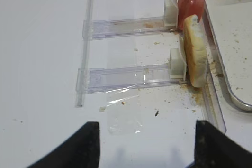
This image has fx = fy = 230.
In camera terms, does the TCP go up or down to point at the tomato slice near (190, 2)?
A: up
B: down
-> A: up
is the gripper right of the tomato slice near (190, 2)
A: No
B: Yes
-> A: No
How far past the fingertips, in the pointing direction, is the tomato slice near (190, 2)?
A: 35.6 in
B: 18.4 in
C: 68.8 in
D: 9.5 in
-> D: 9.5 in
